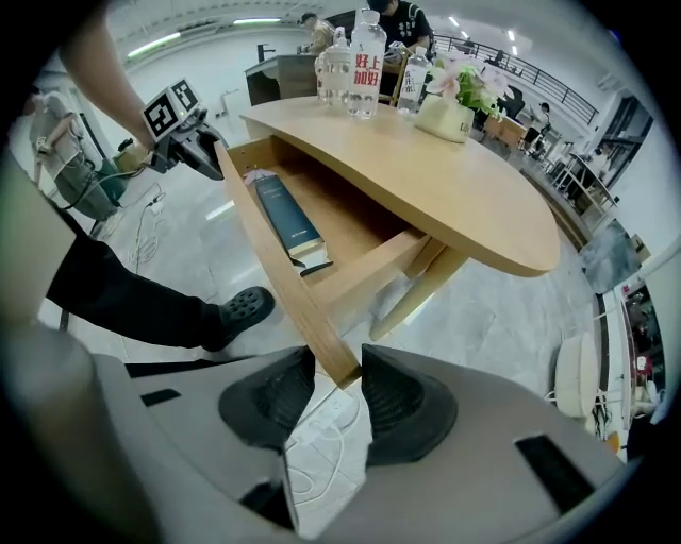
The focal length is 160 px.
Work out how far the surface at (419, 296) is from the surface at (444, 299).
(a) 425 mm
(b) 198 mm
(a) 425 mm
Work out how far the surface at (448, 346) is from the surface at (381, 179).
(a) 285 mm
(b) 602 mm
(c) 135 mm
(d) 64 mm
(b) 602 mm
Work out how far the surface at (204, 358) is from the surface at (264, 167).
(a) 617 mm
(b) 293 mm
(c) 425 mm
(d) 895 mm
(a) 617 mm
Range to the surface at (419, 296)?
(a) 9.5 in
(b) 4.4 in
(a) 9.5 in
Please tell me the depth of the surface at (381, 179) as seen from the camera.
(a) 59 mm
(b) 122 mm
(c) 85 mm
(b) 122 mm
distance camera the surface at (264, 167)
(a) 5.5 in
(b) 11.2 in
(b) 11.2 in
